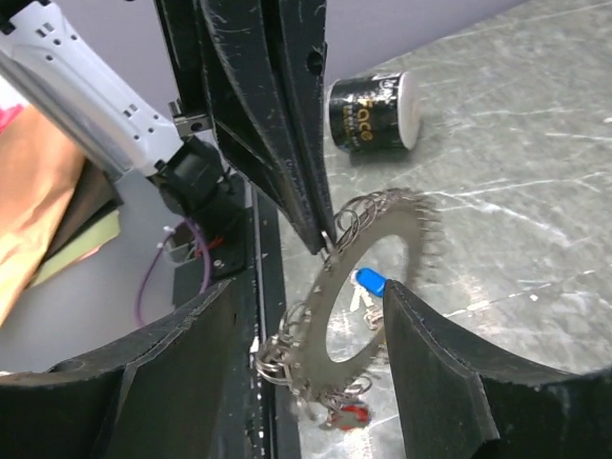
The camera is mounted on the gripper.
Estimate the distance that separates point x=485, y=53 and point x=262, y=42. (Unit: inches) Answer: 23.9 inches
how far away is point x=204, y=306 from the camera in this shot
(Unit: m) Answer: 0.114 metres
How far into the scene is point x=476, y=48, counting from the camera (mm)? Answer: 660 millimetres
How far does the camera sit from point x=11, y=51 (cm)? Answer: 42.0 centimetres
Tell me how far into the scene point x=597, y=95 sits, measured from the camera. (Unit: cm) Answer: 50.7 centimetres
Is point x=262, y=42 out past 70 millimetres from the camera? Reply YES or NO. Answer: YES
